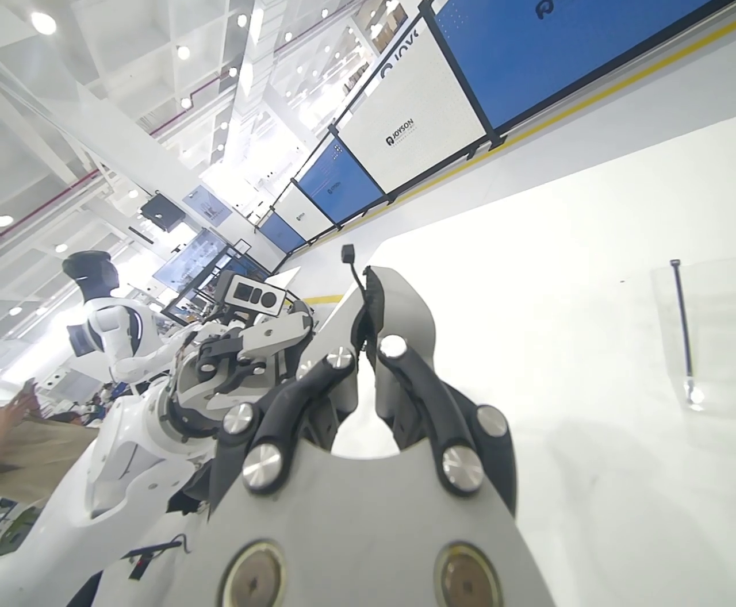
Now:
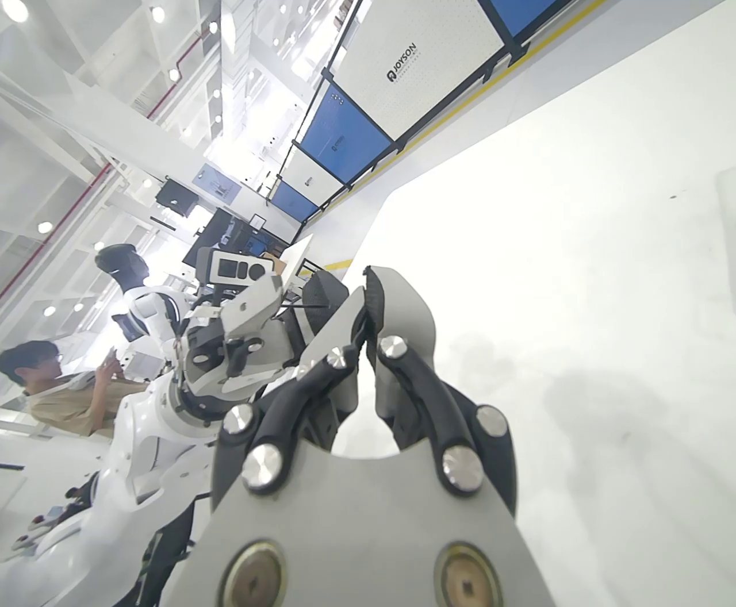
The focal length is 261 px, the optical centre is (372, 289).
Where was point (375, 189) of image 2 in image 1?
[364, 233]
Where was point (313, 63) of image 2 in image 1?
[319, 117]
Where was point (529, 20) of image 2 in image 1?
[506, 119]
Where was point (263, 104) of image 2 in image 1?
[267, 143]
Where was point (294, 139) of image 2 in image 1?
[293, 177]
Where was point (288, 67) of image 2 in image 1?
[296, 116]
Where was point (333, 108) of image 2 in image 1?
[334, 158]
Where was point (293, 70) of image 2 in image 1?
[300, 119]
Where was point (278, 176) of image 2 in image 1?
[271, 207]
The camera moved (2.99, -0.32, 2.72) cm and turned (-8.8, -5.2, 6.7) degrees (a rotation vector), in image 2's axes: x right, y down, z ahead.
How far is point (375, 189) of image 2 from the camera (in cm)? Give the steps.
Match in image 1: (364, 233)
Lens distortion: small
Without the rotation = (364, 233) rotated by (8.8, 5.2, -6.7) degrees = (379, 189)
Parallax in x = 379 − 375 = 4 px, too small to triangulate
Estimated depth ≈ 295.5 cm
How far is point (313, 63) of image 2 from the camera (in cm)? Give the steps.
Match in image 1: (319, 117)
Lens distortion: small
Without the rotation = (319, 117) rotated by (8.8, 5.2, -6.7) degrees = (314, 64)
Parallax in x = 314 − 313 = 1 px, too small to triangulate
Estimated depth ≈ 442.4 cm
